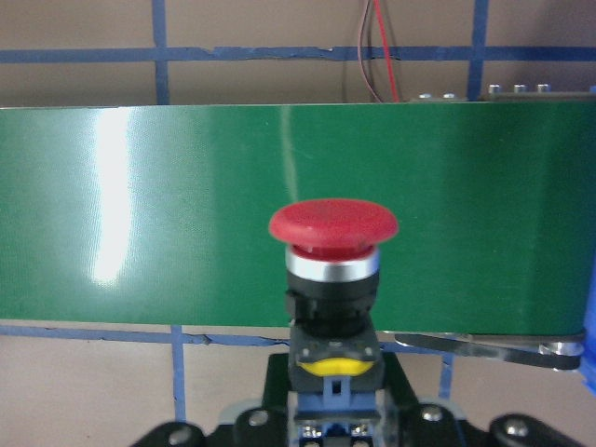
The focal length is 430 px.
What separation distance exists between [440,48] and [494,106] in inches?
3.32

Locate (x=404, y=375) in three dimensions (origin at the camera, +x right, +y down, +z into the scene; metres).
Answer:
(0.031, 0.048, 0.134)

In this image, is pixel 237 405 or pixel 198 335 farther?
pixel 198 335

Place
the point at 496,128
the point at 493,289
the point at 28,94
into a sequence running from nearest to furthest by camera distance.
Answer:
1. the point at 496,128
2. the point at 493,289
3. the point at 28,94

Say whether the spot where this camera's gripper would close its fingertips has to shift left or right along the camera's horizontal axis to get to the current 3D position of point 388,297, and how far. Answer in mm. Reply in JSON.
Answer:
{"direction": "right", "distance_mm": 45}

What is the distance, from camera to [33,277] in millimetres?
299

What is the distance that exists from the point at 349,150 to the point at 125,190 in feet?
0.482

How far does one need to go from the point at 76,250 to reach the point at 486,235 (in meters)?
0.270

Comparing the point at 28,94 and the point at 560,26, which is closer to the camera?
the point at 560,26

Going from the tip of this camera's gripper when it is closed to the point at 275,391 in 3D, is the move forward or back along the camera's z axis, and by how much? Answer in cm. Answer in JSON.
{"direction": "back", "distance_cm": 3.3}

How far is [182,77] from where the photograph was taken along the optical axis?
32.8 cm

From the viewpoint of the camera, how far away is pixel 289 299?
0.139 meters

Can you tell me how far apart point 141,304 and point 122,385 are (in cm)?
14.8

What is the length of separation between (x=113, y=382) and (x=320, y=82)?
32.4 centimetres

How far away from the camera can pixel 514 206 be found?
265 mm

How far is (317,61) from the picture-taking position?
31.8 centimetres

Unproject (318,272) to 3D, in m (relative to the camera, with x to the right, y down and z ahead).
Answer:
(0.004, 0.016, 0.130)

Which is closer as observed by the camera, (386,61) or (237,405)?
(237,405)

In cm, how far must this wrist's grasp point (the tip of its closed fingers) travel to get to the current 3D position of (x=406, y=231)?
13.7

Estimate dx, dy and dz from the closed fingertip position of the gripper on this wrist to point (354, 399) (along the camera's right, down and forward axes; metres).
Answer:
(0.004, -0.007, -0.031)

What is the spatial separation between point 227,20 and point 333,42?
0.261 ft

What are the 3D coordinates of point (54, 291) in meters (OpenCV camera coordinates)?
(-0.174, 0.050, 0.300)

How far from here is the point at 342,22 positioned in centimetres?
31.1

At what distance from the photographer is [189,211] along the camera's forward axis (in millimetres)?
280

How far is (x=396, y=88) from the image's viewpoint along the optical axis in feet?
1.047

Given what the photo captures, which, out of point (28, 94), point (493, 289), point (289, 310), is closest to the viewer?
point (289, 310)

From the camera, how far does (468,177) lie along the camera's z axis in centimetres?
26.2
